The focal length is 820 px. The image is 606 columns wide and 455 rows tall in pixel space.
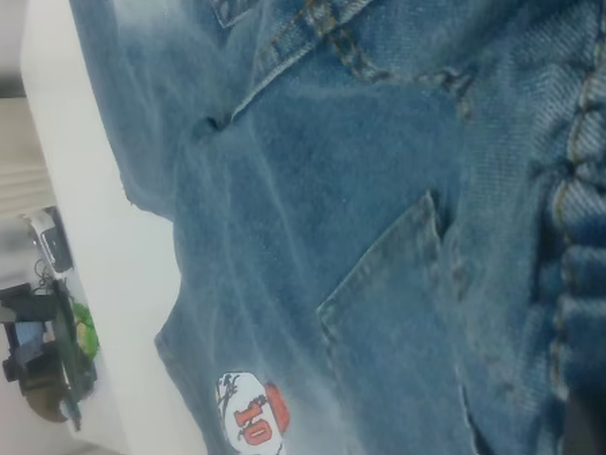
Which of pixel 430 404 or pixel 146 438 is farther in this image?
pixel 146 438

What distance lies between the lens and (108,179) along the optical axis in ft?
2.24

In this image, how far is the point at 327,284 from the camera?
0.31m

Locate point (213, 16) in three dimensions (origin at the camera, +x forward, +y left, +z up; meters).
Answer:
(0.331, 0.036, 0.085)

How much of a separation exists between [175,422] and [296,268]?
410 millimetres

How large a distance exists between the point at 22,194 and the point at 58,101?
0.31 metres

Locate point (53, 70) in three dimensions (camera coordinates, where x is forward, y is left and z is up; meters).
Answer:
(0.765, 0.229, 0.145)

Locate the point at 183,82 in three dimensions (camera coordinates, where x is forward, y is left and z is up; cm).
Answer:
(37.8, 5.5, 6.7)

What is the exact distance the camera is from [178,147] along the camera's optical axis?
0.40m

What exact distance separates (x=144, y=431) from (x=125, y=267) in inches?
7.91

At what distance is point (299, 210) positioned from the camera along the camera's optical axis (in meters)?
0.30

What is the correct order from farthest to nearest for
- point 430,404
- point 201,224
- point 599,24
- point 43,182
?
point 43,182
point 201,224
point 430,404
point 599,24

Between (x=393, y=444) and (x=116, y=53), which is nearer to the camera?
(x=393, y=444)

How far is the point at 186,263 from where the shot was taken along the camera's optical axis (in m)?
0.42

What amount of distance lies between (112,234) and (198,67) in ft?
1.30

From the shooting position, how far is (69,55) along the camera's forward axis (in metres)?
0.69

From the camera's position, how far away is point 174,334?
0.49 metres

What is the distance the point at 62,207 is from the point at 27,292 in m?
1.52

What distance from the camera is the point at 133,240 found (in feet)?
2.16

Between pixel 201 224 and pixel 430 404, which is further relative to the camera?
pixel 201 224

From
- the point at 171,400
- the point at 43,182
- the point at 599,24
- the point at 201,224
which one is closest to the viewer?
the point at 599,24

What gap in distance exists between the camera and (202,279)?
0.41 m

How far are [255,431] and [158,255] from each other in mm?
226
